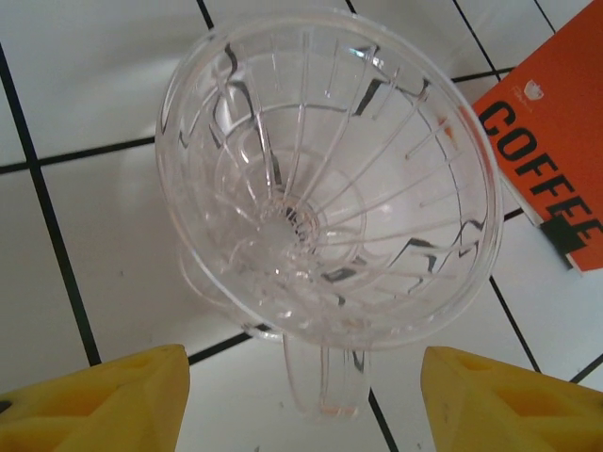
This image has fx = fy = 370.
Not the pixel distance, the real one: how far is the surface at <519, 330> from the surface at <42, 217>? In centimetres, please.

24.5 centimeters.

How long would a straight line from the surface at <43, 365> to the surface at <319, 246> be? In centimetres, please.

11.9 centimeters.

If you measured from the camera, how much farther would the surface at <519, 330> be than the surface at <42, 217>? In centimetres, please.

6.1 centimeters.

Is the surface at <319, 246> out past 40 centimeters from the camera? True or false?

False.

